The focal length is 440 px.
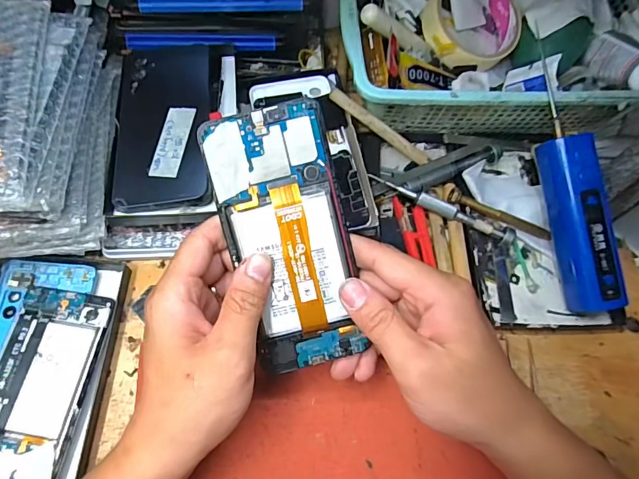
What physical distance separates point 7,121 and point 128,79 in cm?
13.5

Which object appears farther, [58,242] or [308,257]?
[58,242]

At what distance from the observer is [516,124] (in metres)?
0.41

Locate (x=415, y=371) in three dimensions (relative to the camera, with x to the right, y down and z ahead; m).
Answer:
(0.050, 0.069, 0.235)

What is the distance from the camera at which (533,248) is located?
0.38 m

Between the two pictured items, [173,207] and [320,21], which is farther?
[320,21]

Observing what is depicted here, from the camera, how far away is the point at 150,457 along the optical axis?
22.2 centimetres

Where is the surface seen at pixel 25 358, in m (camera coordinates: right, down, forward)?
(-0.209, 0.085, 0.297)

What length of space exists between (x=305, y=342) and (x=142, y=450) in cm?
11.0

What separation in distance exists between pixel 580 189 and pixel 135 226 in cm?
34.1

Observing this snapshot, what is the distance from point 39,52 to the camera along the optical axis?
296 millimetres

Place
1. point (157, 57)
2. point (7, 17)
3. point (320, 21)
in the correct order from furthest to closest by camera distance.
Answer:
point (320, 21)
point (157, 57)
point (7, 17)

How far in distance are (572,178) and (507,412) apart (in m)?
0.19

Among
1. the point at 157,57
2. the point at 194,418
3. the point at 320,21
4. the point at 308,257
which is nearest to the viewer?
the point at 194,418

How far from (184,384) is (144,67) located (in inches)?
11.50

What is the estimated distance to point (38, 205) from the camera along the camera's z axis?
26.6 cm

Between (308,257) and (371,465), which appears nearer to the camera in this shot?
(308,257)

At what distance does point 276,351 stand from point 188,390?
6.7 cm

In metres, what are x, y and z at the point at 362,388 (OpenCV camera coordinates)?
(0.030, 0.108, 0.320)

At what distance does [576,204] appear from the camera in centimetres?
33.9

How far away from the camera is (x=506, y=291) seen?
362 millimetres

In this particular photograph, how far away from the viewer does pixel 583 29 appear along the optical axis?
1.304ft

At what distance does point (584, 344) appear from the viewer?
0.35 m
